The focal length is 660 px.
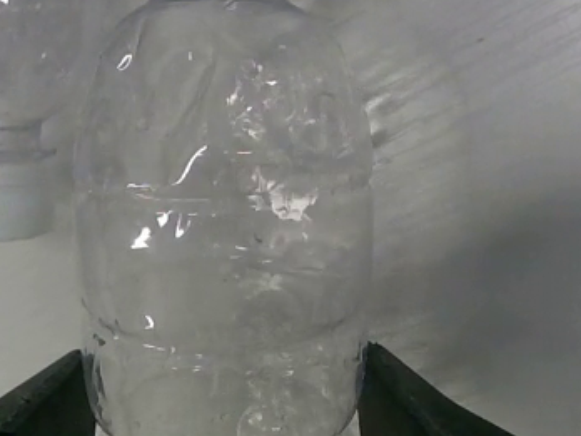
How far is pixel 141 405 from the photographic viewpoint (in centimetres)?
12.2

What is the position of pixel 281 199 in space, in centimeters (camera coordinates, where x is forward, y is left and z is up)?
(12.2, 0.2, 0.3)

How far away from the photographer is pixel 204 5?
12.3 centimetres

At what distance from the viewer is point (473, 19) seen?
0.151 meters

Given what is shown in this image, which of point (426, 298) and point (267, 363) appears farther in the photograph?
point (426, 298)

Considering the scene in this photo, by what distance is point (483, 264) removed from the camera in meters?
0.157

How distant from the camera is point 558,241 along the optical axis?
0.150m

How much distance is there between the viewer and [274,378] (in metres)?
0.125

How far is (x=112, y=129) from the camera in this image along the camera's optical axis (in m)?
0.120

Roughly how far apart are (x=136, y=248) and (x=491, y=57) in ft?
0.290

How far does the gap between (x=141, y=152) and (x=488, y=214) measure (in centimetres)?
8.2

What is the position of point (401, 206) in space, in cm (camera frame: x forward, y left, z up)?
(16.3, -2.7, 0.3)

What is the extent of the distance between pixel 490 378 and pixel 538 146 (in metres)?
0.056

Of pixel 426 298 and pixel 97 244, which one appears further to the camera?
pixel 426 298

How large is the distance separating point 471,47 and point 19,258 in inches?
6.21

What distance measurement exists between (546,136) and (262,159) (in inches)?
2.64

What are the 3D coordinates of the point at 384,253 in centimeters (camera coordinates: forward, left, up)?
(16.6, -2.3, -0.9)

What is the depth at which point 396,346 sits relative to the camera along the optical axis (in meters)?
0.168

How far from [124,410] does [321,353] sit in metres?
0.040

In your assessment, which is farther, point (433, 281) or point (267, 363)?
point (433, 281)

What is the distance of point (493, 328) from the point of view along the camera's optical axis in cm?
15.8
